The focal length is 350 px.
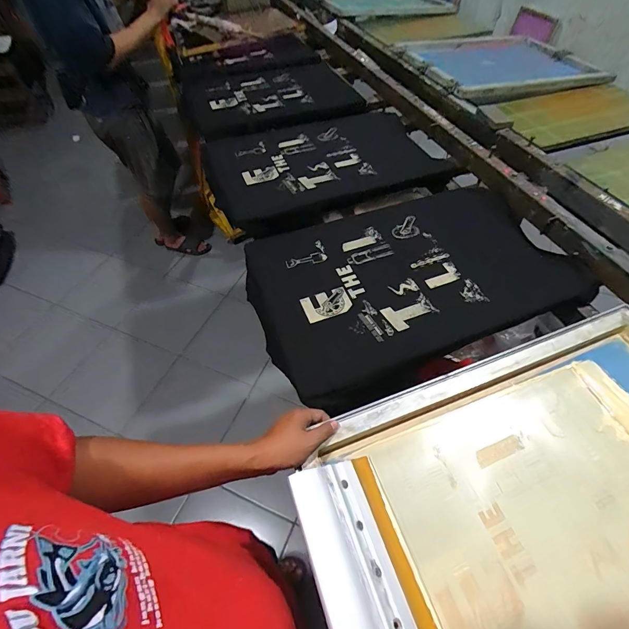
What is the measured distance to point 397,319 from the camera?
0.658 metres

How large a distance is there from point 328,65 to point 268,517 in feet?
5.672

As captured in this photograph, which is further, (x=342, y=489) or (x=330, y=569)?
(x=342, y=489)

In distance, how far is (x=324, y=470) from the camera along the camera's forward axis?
0.462 m

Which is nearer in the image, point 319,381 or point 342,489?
point 342,489

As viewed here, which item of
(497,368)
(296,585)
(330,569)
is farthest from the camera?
(296,585)

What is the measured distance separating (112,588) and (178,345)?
193.3 cm

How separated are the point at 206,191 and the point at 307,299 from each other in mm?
1417

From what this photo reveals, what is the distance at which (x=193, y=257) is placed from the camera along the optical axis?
203.1 centimetres

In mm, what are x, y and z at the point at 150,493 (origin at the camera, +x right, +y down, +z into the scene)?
(-194, 213, 427)

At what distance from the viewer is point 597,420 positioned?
531 millimetres

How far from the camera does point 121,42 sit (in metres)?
1.227

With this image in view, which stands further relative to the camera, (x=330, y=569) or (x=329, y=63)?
(x=329, y=63)

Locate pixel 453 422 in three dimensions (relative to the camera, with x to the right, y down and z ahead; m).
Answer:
(0.216, 0.168, 0.540)

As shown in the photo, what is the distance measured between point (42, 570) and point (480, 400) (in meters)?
0.547

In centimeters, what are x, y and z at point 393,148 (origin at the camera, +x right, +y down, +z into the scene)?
(26.8, -56.2, 116.0)

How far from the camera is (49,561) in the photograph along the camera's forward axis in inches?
8.16

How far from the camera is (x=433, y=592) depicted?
1.386 ft

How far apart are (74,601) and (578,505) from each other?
563 millimetres

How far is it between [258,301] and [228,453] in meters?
0.343

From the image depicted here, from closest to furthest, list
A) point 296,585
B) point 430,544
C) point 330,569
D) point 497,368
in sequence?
1. point 330,569
2. point 430,544
3. point 497,368
4. point 296,585

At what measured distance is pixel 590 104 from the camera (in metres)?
1.125

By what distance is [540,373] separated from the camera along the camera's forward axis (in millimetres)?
584
